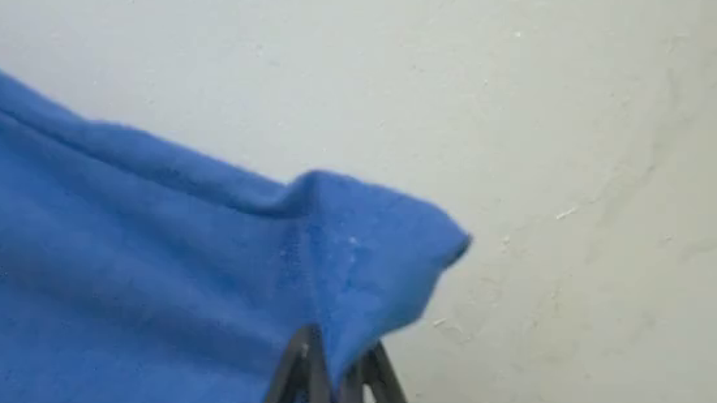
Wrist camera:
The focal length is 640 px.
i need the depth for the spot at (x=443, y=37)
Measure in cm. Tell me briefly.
18 centimetres or so.
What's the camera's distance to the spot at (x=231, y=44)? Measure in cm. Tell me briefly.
About 18 centimetres from the camera.
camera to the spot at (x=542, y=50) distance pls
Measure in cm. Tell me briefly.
Close to 18 centimetres.
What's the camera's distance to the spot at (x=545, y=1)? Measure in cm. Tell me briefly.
Close to 18 centimetres.
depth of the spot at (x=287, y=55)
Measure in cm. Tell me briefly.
Looks like 18 centimetres.
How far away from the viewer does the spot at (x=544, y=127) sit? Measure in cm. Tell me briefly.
I'd estimate 18 centimetres.
